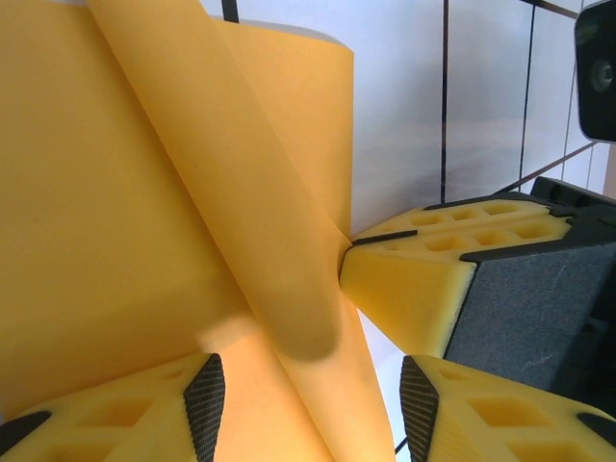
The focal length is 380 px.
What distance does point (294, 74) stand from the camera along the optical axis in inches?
3.86

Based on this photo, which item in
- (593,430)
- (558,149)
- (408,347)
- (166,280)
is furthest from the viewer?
(558,149)

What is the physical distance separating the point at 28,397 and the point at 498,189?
220mm

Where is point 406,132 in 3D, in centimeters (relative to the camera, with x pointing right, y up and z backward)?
(3.7, 3.7, -14.0)

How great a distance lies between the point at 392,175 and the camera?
138 millimetres

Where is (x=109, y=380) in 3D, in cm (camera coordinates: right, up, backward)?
(-4.1, -3.1, -7.9)

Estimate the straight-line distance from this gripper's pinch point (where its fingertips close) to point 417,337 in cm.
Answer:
3.1

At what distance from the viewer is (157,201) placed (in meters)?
0.080

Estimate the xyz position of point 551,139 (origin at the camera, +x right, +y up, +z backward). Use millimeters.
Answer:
(175, 67, -269)

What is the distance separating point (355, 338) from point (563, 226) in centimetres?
6.9

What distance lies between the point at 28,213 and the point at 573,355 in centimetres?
13.1

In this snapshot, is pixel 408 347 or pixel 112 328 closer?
pixel 112 328

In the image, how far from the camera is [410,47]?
0.439ft

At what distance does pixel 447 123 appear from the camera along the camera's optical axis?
0.160m

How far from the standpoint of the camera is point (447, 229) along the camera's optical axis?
0.389 feet

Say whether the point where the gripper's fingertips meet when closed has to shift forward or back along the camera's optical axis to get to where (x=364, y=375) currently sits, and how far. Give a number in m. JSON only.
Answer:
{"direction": "forward", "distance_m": 0.034}

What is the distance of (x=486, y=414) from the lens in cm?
7.0

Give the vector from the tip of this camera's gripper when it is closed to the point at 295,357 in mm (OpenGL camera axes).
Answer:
(-4, -1, -13)

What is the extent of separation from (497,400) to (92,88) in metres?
0.093

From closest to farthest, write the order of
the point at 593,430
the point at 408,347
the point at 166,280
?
1. the point at 593,430
2. the point at 166,280
3. the point at 408,347

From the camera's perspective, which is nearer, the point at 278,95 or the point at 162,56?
the point at 162,56

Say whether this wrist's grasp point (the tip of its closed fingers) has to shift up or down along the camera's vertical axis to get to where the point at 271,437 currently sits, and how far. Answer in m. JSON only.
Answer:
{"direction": "down", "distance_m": 0.029}

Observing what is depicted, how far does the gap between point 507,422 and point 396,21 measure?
0.392 feet

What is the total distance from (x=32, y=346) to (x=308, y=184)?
0.238 feet

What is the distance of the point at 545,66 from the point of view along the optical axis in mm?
234

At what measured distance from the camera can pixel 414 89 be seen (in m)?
0.140
